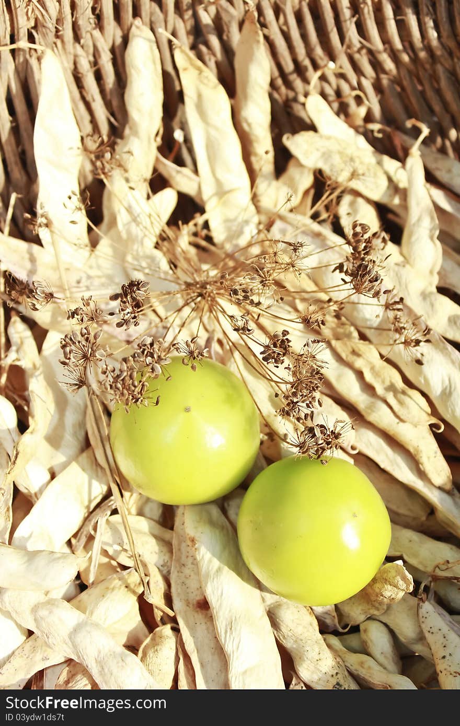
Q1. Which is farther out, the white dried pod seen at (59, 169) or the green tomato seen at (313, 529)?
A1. white dried pod

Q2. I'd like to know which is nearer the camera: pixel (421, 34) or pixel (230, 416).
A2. pixel (230, 416)

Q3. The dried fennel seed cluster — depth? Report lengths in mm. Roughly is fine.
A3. 353

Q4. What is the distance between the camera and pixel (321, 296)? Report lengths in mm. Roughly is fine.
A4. 401

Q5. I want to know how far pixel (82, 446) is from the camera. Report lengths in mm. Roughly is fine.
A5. 385

